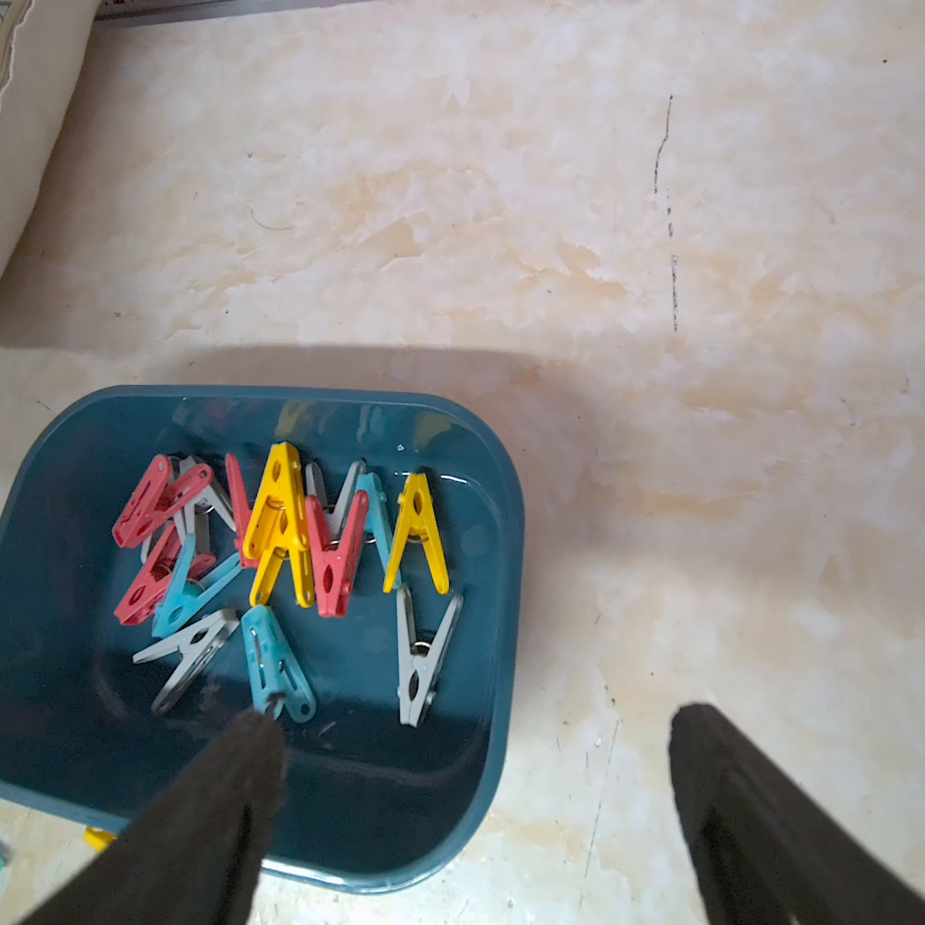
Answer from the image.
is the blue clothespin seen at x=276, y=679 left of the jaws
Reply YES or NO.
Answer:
YES.
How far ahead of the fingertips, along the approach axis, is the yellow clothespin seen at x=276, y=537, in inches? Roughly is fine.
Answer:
It's 6 in.
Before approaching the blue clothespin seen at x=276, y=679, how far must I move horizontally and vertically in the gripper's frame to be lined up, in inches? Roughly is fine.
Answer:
To center the blue clothespin seen at x=276, y=679 on the tool axis, the gripper moves 4 in left and 4 in down.
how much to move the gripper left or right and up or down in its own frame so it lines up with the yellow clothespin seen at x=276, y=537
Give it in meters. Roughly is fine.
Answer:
Move the gripper 0.10 m left and 0.06 m down.
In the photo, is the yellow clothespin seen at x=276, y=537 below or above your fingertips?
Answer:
In the photo, the yellow clothespin seen at x=276, y=537 is above the fingertips.
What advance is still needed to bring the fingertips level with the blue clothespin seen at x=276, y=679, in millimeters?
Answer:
108 mm more.
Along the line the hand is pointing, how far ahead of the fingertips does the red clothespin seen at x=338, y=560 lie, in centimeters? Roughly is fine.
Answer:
I'd say 13 cm.
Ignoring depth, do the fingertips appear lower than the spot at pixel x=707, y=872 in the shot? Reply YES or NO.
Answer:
NO.
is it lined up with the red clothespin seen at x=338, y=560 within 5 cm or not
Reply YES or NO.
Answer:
NO.
